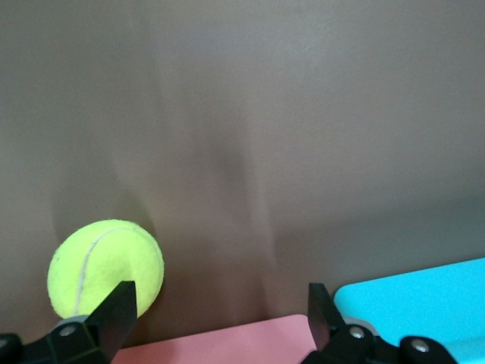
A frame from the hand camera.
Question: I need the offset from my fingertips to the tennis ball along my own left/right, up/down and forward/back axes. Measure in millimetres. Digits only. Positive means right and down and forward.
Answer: -64, -22, 1

